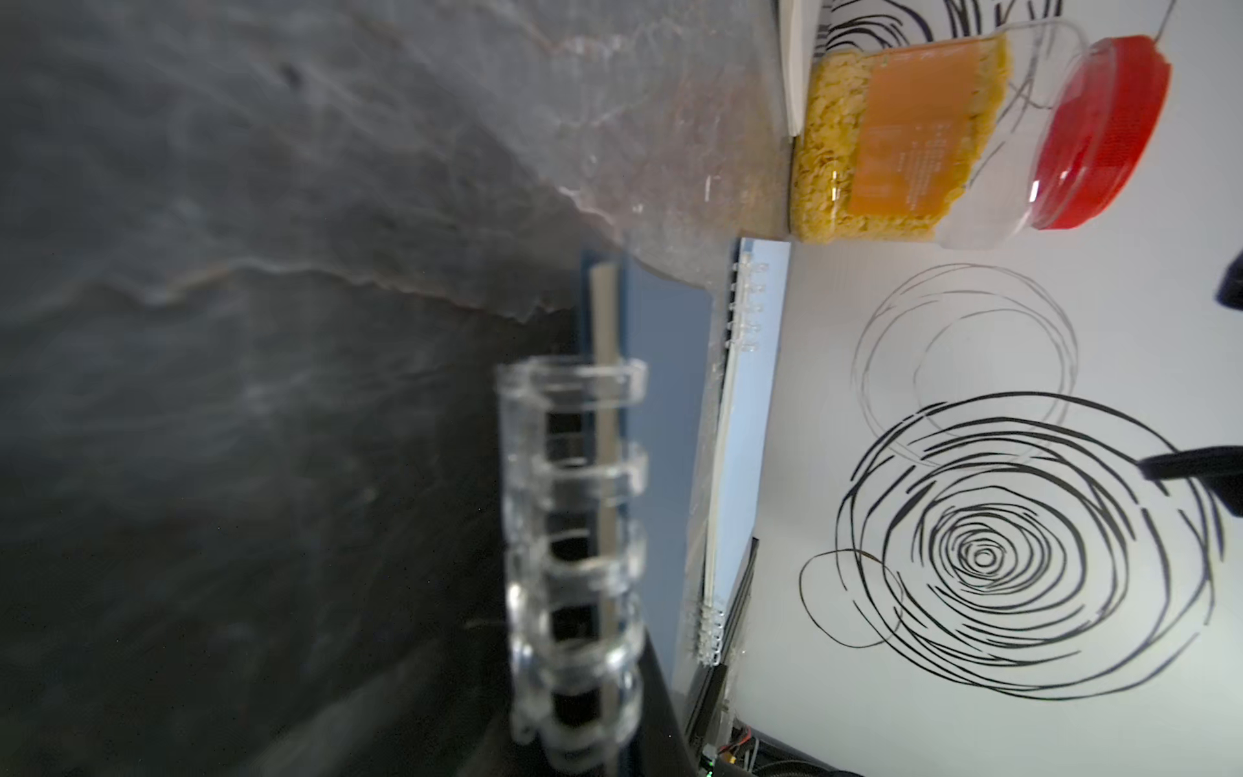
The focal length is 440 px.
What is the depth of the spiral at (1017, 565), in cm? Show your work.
True size ≈ 31.9 cm
Endpoints: (966, 684), (1090, 401)
Size in pixels = √((1090 − 966)² + (684 − 401)²) = 309 px
Distance from the camera = focal length × true size ÷ size in pixels = 440 × 31.9 ÷ 309 = 45.4 cm
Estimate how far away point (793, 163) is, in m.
0.338
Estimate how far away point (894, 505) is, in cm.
50.3
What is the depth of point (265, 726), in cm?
4.9
